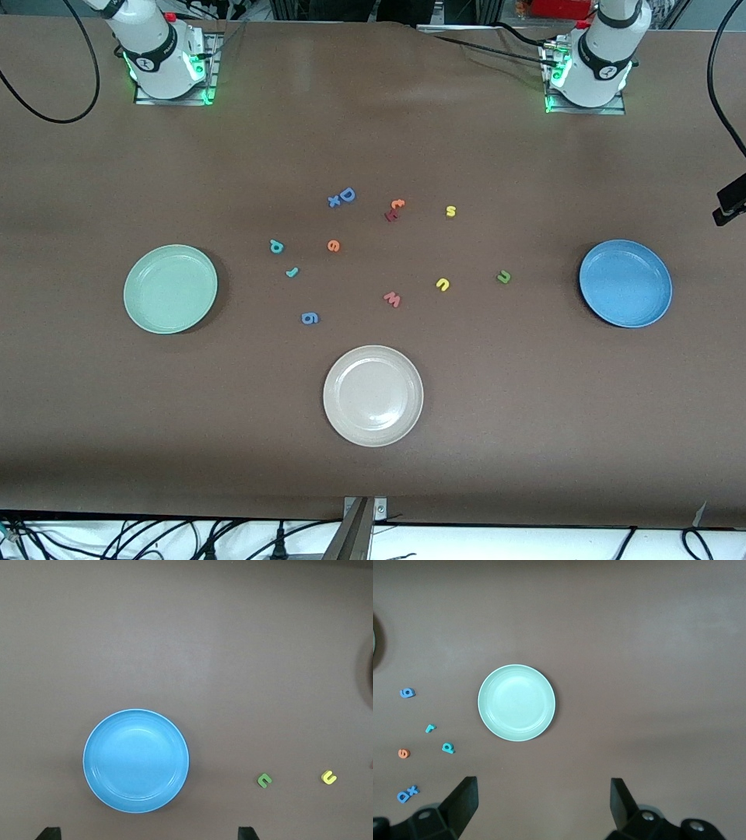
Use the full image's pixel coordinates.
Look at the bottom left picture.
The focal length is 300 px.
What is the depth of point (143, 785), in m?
0.581
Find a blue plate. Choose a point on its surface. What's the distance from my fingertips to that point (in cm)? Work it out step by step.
Where the fingertips would meet: pixel (150, 832), depth ~ 16.4 cm
Blue plate: pixel (135, 760), depth ~ 57.8 cm
Forward = object depth - fingertip depth = 57.8 - 16.4 = 41.4 cm
Right of the fingertips ~ -5.6 cm
Down from the fingertips ~ 1.5 cm
Distance = sqrt(forward**2 + right**2 + down**2) = sqrt(41.4**2 + (-5.6)**2 + 1.5**2) = 41.8 cm
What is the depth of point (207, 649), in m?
0.576
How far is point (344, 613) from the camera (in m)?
0.584
